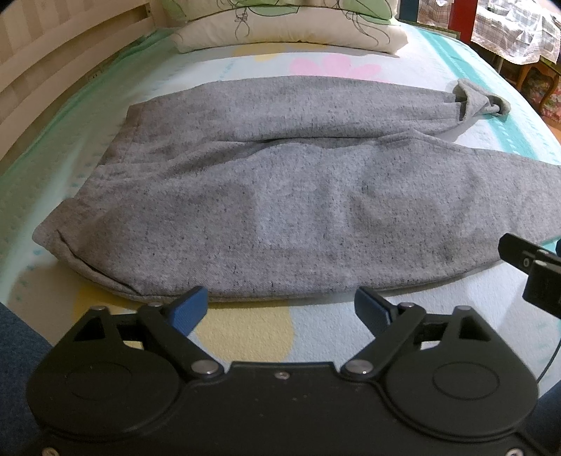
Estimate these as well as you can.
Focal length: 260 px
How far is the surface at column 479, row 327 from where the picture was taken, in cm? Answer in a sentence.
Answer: The surface at column 479, row 327 appears at a camera distance of 6.6 cm.
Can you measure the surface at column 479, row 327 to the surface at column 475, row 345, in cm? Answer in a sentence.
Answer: distance from the surface at column 479, row 327 to the surface at column 475, row 345 is roughly 1.6 cm
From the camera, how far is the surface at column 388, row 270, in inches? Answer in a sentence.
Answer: From the lens, the surface at column 388, row 270 is about 8.0 in away.
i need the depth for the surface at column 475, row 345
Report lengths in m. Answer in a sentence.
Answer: The distance from the camera to the surface at column 475, row 345 is 0.055 m.
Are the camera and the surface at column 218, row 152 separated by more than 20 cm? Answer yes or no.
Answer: Yes.
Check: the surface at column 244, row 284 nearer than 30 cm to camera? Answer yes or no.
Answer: Yes.
